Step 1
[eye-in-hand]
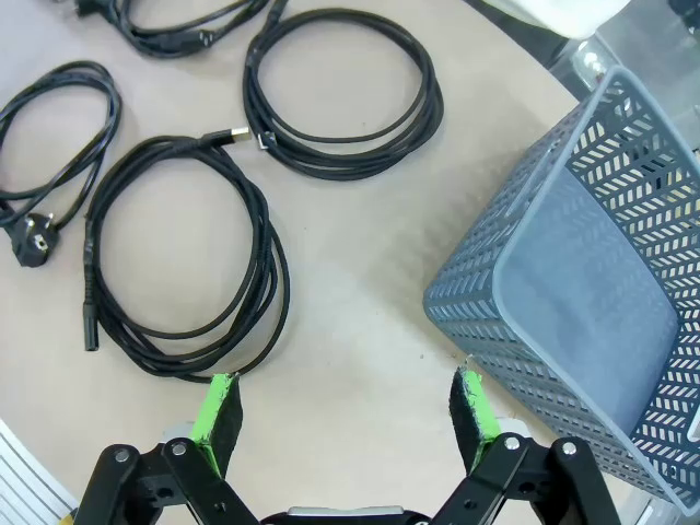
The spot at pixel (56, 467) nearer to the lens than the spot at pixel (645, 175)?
Yes
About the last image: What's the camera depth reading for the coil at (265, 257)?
Roughly 10.2 inches
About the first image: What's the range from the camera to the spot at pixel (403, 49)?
Roughly 12.6 inches
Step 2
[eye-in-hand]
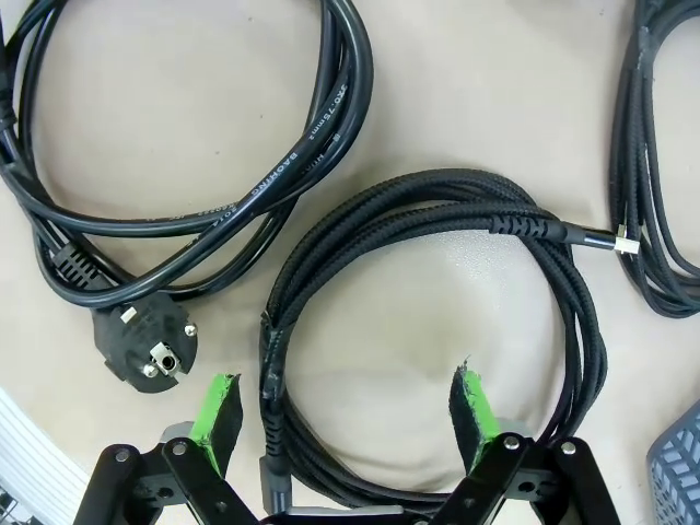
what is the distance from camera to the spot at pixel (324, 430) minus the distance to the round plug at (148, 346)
Roughly 2.0 inches
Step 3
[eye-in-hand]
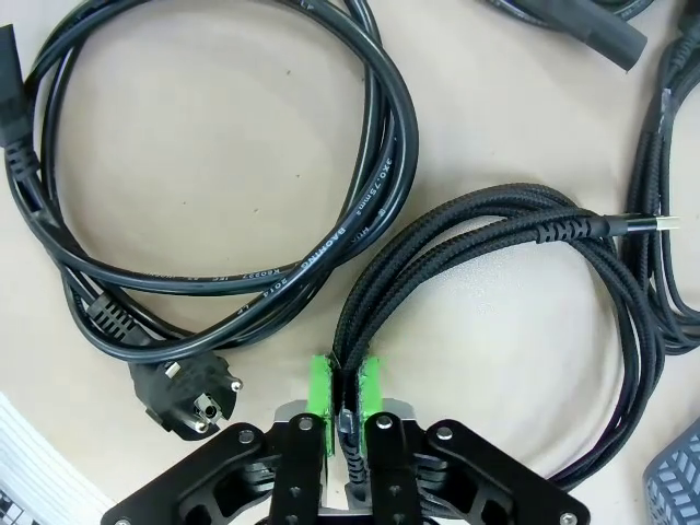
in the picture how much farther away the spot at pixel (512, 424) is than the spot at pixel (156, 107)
Roughly 2.1 inches
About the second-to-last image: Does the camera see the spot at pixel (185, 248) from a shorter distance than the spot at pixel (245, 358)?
Yes
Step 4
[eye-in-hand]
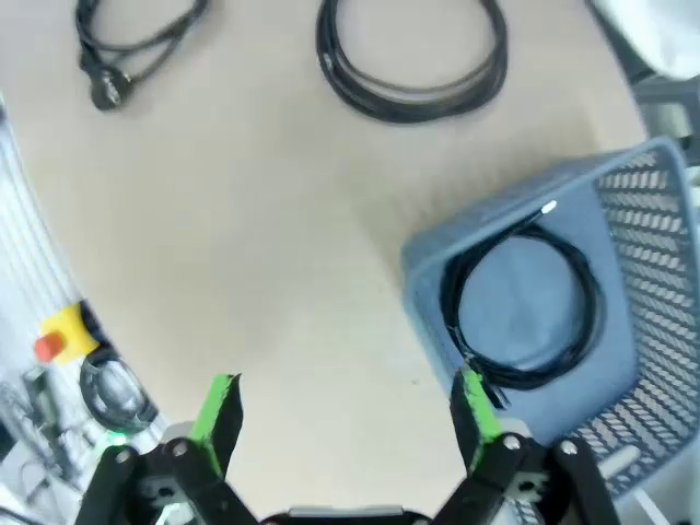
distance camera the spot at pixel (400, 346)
Roughly 14.3 inches
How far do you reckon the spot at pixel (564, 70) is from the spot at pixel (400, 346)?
Roughly 12.0 inches
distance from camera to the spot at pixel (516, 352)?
Roughly 14.1 inches
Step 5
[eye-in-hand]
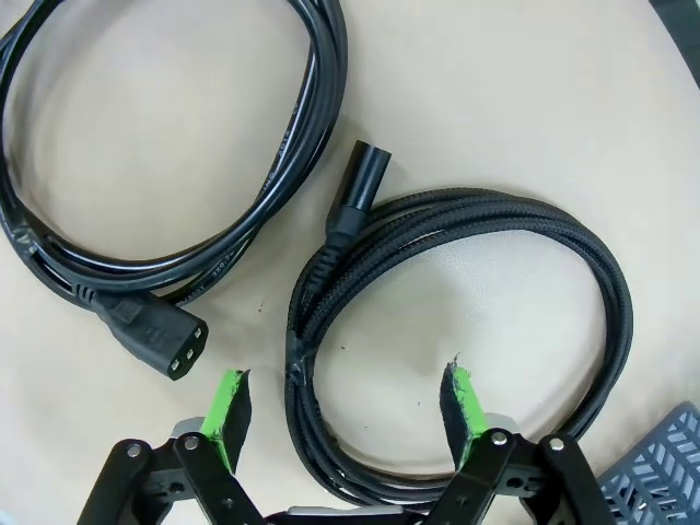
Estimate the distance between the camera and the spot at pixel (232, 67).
Roughly 4.8 inches
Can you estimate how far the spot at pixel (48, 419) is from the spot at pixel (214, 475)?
Roughly 6.8 inches
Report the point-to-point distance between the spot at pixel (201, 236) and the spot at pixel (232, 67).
Roughly 2.5 inches
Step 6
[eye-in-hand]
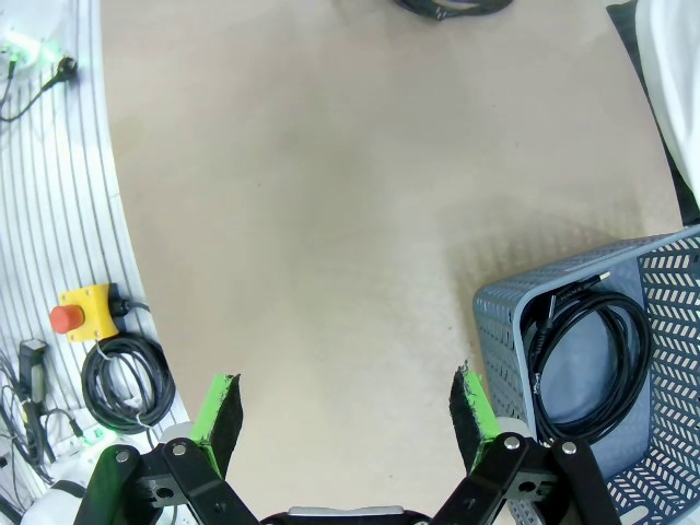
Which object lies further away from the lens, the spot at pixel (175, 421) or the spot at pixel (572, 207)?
The spot at pixel (175, 421)
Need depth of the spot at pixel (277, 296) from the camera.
Roughly 14.2 inches
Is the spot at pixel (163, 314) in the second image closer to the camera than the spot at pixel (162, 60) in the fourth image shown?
Yes
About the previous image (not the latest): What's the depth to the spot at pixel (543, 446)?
Roughly 3.6 inches
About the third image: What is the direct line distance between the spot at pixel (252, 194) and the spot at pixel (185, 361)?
Roughly 2.6 inches
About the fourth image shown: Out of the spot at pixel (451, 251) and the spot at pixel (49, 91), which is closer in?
The spot at pixel (451, 251)
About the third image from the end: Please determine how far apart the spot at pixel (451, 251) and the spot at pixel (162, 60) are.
Roughly 11.6 inches
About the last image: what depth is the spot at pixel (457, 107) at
Roughly 13.7 inches
